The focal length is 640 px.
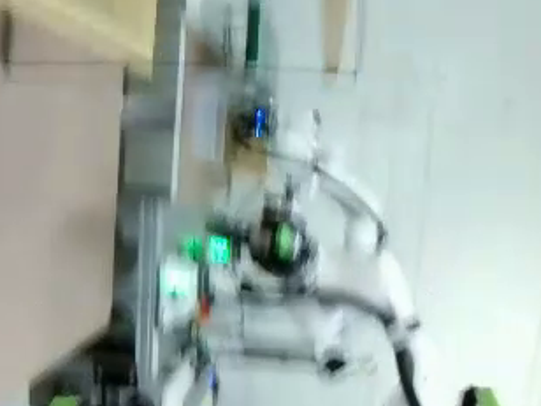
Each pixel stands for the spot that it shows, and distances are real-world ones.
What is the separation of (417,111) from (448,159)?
257 mm

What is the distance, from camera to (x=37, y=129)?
0.78m

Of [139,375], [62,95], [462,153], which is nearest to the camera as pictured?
[62,95]

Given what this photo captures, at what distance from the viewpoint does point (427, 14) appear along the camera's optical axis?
285.3cm

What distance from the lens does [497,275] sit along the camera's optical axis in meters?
2.83

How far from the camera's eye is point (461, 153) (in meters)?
2.84

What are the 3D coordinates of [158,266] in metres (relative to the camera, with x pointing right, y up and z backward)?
(-0.320, -0.182, -1.811)

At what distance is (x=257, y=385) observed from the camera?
290.1 cm

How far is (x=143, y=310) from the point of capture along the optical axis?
1755 millimetres

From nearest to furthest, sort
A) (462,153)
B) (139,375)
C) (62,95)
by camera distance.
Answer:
(62,95), (139,375), (462,153)

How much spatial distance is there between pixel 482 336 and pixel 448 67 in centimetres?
124.2

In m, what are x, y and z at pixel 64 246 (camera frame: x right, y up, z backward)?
(-0.309, -0.065, -0.920)

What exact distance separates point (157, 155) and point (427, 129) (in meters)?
1.63

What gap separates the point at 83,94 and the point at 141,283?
884mm

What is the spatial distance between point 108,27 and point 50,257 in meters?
0.48

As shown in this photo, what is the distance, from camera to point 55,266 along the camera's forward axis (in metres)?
0.88

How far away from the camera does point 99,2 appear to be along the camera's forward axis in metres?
0.45

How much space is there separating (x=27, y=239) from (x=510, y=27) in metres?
2.71

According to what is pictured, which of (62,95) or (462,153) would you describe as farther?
(462,153)

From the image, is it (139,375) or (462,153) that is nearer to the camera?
(139,375)

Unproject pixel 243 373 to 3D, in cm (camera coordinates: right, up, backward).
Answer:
(-11.7, -79.2, -289.7)

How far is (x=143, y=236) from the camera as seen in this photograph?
5.510ft

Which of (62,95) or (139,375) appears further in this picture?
(139,375)
